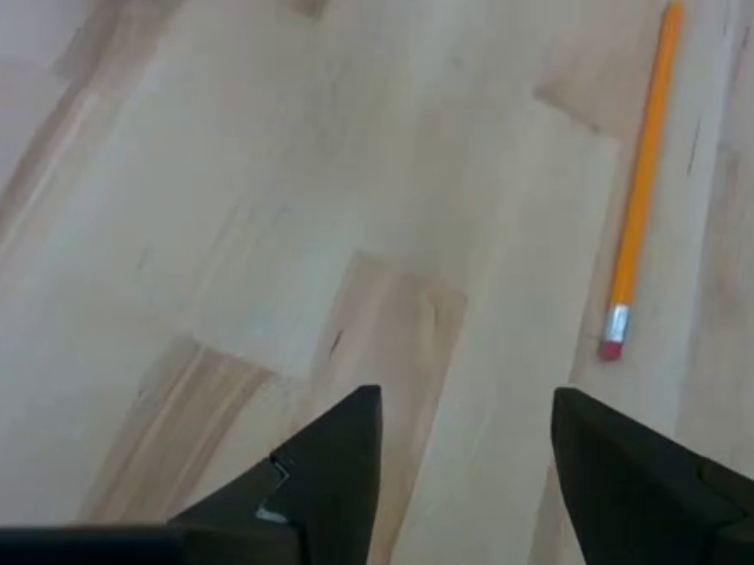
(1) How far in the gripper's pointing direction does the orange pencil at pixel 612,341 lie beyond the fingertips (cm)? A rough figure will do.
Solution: 10 cm ahead.
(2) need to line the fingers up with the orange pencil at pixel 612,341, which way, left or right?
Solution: Right!
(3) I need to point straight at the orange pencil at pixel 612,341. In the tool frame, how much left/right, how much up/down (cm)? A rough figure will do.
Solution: Move the gripper 7 cm right and 3 cm down.
